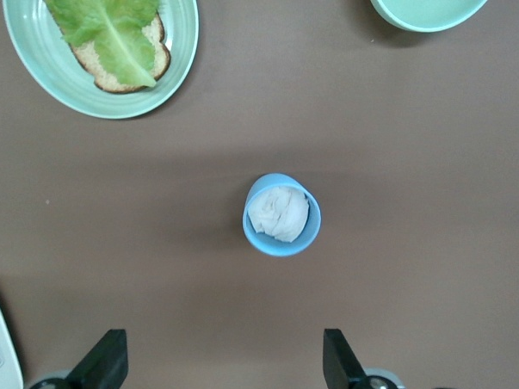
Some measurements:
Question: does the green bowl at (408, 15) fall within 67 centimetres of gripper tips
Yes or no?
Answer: yes

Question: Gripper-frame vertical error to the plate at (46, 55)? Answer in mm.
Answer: up by 215 millimetres

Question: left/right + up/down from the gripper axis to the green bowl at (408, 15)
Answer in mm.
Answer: right by 181 millimetres, up by 252 millimetres

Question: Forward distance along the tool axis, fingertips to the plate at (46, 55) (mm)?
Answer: 220 millimetres

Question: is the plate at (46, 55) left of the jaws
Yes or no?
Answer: yes

